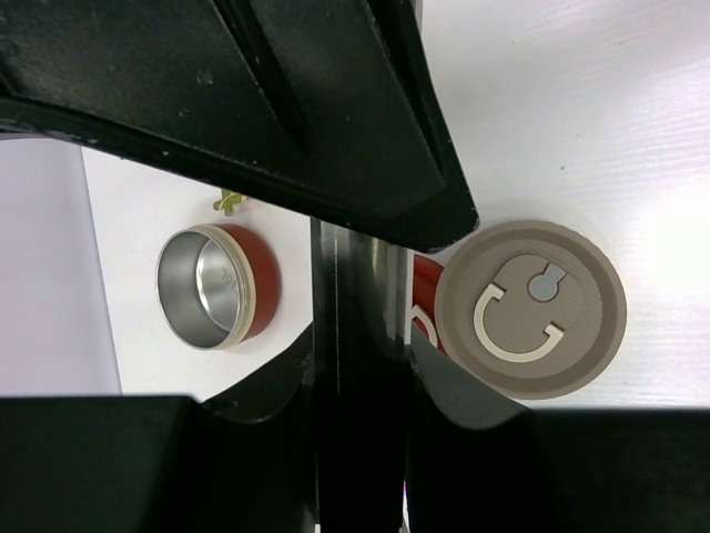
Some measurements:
the spot at pixel (274, 388) z-depth (centimeters): 8.4
viewer distance to the spot at pixel (612, 147) (centimeters): 26.3
closest to lens, the spot at pixel (492, 161) or the spot at pixel (381, 100): spot at pixel (381, 100)
foreground pick, the spot at pixel (554, 321) vs the spot at pixel (93, 221): spot at pixel (554, 321)
range to the spot at pixel (379, 281) (centimeters): 8.8
